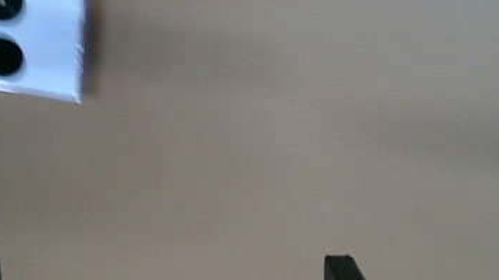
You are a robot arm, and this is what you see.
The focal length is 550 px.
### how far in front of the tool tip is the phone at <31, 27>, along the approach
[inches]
6.9

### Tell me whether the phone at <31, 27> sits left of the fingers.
yes

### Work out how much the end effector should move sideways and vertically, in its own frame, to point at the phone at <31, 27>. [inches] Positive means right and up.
(-3.5, 2.5)

